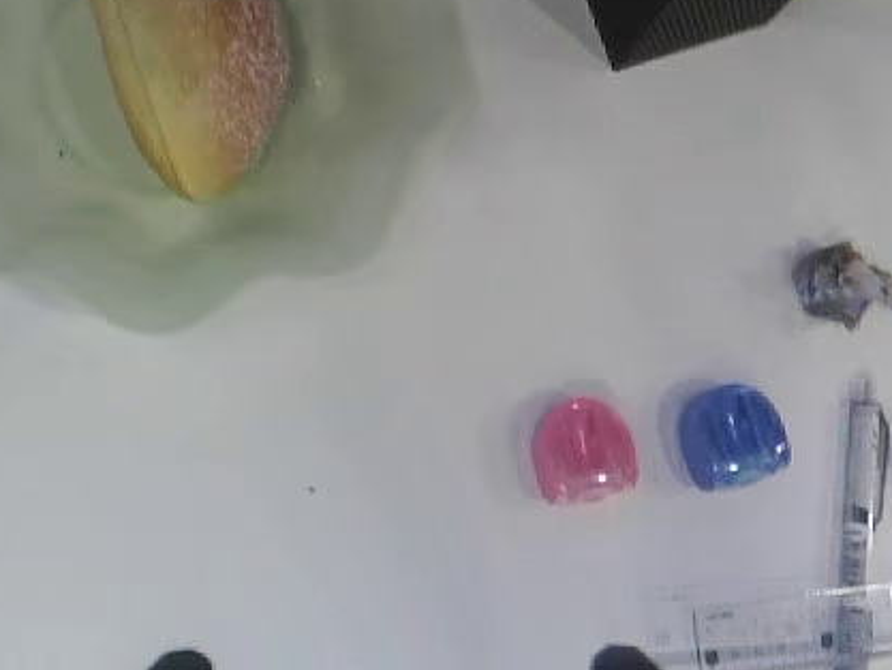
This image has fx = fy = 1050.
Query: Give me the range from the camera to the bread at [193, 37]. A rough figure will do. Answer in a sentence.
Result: From where the picture was taken, the bread at [193, 37] is about 35 cm away.
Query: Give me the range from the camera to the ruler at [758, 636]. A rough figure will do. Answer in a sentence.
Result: From where the picture was taken, the ruler at [758, 636] is about 39 cm away.
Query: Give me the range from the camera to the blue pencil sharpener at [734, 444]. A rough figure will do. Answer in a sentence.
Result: From where the picture was taken, the blue pencil sharpener at [734, 444] is about 40 cm away.
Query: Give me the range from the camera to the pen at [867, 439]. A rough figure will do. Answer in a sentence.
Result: From where the picture was taken, the pen at [867, 439] is about 42 cm away.
